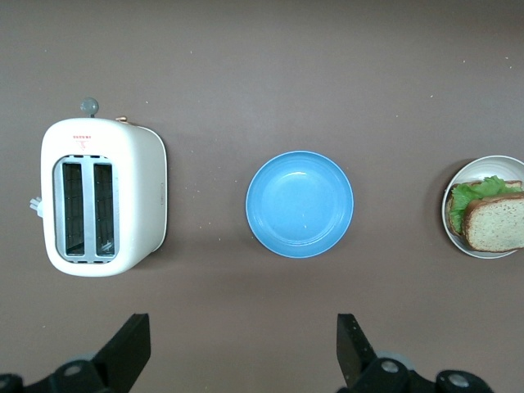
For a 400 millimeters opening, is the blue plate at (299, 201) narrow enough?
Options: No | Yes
Yes
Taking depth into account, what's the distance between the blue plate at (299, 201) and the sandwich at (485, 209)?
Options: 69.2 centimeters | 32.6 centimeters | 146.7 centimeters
32.6 centimeters
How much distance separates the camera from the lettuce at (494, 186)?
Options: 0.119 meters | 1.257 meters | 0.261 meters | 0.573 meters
0.573 meters
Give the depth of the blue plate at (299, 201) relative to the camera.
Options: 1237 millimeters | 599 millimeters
599 millimeters
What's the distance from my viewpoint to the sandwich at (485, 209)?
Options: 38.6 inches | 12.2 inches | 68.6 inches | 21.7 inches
21.7 inches
